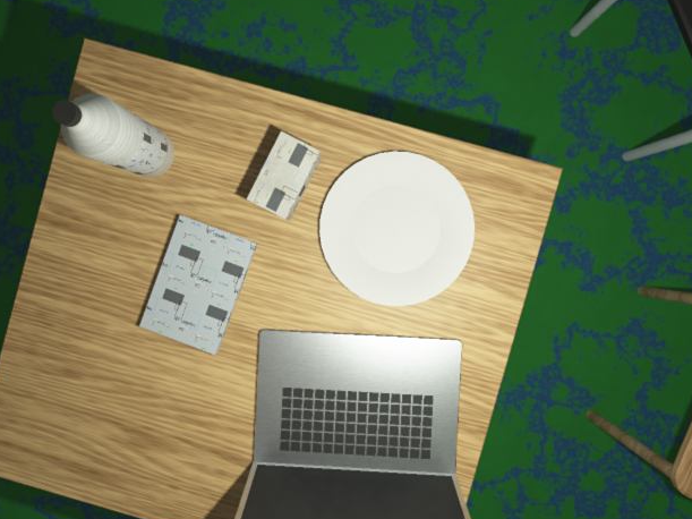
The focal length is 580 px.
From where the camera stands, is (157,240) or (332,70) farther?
(332,70)

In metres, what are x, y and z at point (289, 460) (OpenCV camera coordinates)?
(-0.100, 0.354, 1.018)

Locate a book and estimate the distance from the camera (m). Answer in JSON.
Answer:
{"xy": [198, 284], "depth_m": 0.999}

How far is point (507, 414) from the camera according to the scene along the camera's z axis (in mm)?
1666

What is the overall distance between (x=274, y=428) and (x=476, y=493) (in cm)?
90.3

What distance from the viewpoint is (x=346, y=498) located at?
0.925 metres

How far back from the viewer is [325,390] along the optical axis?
1015mm

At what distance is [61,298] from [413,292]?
0.628m

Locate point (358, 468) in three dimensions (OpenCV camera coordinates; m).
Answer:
(0.022, 0.366, 1.016)

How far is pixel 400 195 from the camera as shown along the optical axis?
1.014 metres

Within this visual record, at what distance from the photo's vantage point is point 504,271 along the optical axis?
1021 mm

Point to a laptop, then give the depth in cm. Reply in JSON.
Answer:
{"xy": [355, 432], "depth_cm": 101.6}

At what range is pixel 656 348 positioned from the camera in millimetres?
1660

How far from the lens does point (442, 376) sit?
1013 millimetres

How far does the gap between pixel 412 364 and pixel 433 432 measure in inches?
4.88

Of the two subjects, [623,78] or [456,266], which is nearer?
[456,266]

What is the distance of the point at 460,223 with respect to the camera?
1.006m

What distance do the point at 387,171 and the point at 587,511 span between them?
1255mm

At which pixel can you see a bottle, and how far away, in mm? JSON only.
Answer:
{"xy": [113, 135], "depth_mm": 774}

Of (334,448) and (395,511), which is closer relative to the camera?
(395,511)

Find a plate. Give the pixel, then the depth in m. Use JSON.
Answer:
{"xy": [396, 228], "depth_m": 1.015}
